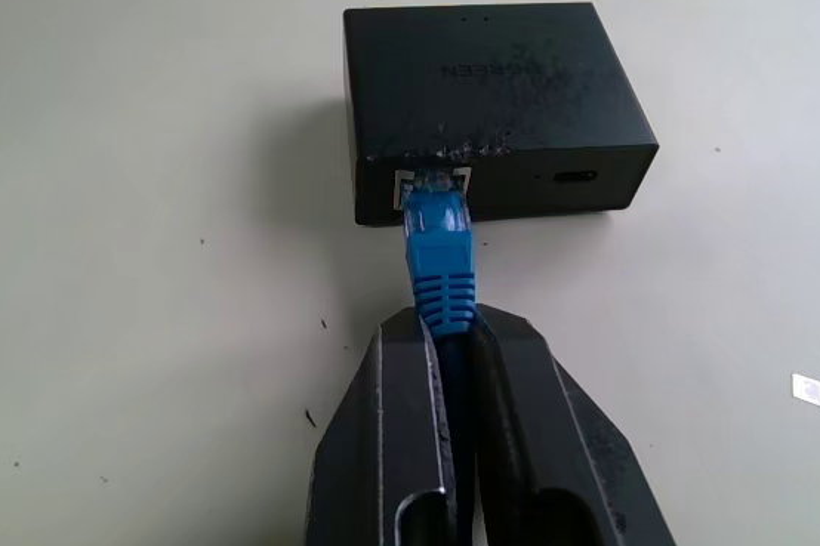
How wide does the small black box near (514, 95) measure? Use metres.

Close to 0.055 metres.

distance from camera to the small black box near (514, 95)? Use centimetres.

Its depth is about 11.1 centimetres.

